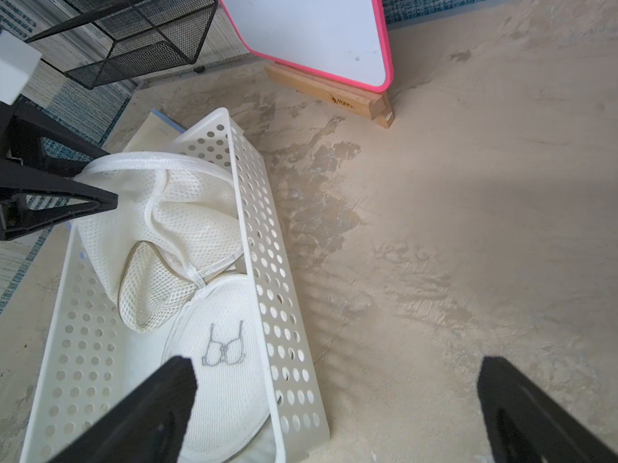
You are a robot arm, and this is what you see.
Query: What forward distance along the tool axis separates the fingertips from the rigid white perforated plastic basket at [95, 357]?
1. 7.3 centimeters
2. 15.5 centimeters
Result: 2.
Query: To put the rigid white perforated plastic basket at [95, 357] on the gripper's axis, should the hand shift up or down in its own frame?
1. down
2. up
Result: 1.
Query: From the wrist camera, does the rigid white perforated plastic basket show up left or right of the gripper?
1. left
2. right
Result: 1.
